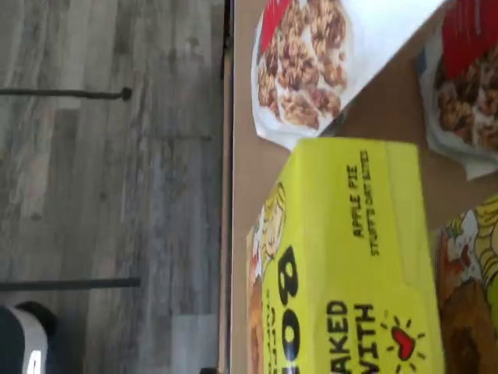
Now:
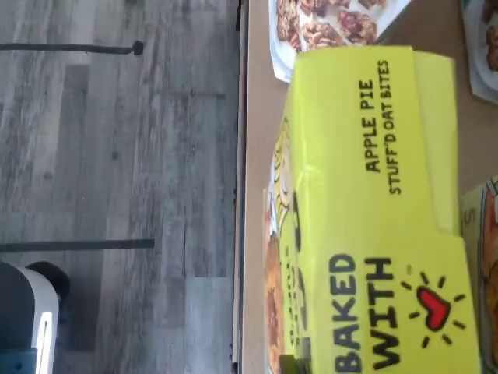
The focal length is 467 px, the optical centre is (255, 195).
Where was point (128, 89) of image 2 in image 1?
[117, 133]
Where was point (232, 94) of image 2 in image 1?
[216, 137]
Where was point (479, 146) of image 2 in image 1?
[435, 194]
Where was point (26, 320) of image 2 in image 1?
[16, 360]
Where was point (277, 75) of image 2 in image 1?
[259, 133]
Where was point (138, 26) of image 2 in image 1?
[127, 73]
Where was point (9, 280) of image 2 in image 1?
[1, 320]
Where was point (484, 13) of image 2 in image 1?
[436, 82]
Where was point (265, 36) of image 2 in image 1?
[249, 103]
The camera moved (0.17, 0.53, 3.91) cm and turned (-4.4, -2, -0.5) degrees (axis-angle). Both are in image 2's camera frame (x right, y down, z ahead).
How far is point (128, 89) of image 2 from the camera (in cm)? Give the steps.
Match in image 1: (117, 133)
Lens distortion: small
Without the rotation = (117, 133) rotated by (4.4, 2, 0.5) degrees = (134, 96)
Shift in y = 96 - 89 = 7 px, too small to triangulate
Estimated depth ≈ 108.0 cm
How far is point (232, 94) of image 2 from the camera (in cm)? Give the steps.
Match in image 1: (216, 137)
Lens distortion: small
Without the rotation = (216, 137) rotated by (4.4, 2, 0.5) degrees = (233, 100)
Shift in y = 100 - 94 = 6 px, too small to triangulate
Estimated depth ≈ 109.1 cm
